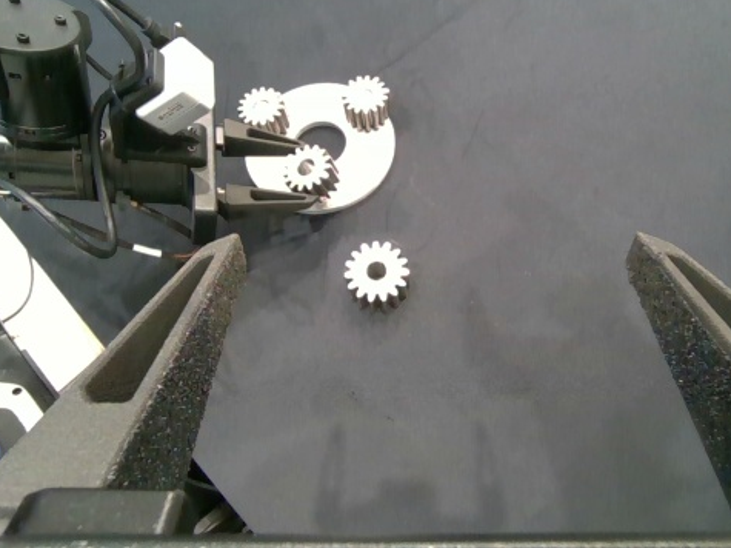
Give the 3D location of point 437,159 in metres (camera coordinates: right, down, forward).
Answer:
(0.066, -0.104, 0.450)

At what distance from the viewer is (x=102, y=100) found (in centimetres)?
30.7

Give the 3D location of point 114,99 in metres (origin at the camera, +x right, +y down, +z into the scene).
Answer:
(-0.149, -0.104, 0.302)

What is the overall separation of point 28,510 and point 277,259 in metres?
0.371

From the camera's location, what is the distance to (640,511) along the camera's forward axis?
1.111ft

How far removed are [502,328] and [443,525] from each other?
0.151m

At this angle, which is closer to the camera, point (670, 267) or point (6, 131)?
point (670, 267)

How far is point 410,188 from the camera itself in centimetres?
44.3

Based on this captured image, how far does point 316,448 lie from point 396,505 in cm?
7.1

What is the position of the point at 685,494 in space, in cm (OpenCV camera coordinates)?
(22.6, 15.6, 33.9)

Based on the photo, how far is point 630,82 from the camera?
459 millimetres

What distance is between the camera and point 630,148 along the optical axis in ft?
1.428

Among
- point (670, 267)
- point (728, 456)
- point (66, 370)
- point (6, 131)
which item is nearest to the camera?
point (728, 456)

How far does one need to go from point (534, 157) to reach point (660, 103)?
0.134 m

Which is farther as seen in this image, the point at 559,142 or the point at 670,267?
the point at 559,142

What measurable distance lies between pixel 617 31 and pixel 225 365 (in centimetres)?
48.6

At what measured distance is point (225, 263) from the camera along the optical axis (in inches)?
4.43

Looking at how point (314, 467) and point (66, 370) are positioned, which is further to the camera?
point (66, 370)

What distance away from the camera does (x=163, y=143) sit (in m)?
0.330

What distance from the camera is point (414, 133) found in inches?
18.21

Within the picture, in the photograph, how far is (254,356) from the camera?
1.332 ft

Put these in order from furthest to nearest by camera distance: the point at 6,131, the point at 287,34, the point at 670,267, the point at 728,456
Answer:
1. the point at 287,34
2. the point at 6,131
3. the point at 670,267
4. the point at 728,456

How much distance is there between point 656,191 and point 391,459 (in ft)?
1.036
